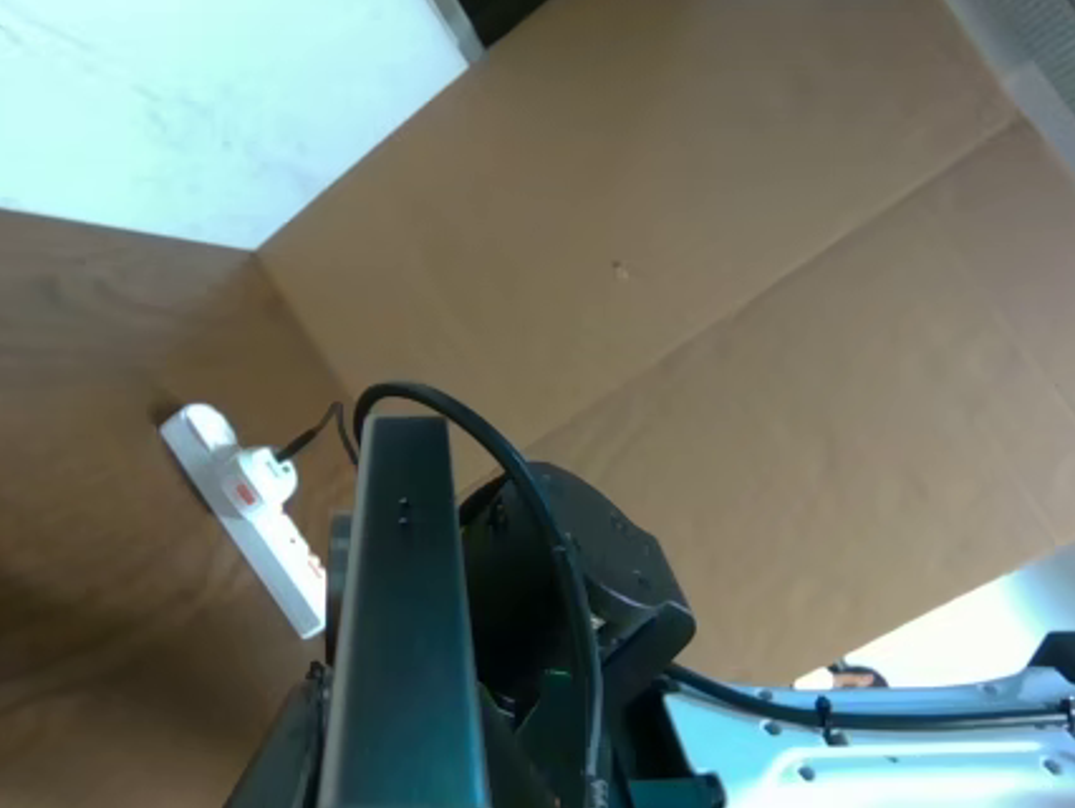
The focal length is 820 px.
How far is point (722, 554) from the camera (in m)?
0.935
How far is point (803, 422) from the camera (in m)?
0.898
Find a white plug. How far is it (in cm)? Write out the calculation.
Position in the image: (243, 481)
Endpoints: (231, 534), (293, 490)
Span in pixels = √((293 - 231)² + (534 - 490)²) = 76 px
True span ≈ 6.1 cm
Distance = focal length · true span / span in pixels = 820 · 6.1 / 76 = 65.8 cm
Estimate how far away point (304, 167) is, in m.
0.960
